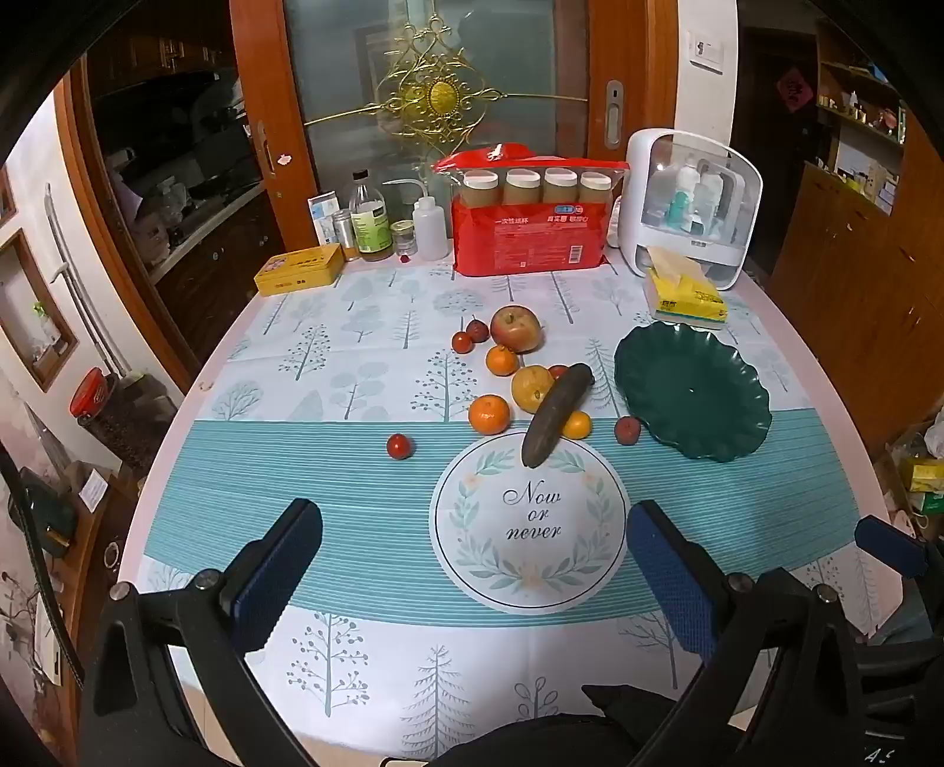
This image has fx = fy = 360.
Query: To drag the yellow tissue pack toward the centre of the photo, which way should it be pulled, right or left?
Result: left
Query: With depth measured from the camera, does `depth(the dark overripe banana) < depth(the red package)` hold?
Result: yes
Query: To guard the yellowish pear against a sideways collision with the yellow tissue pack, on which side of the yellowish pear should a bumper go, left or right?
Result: right
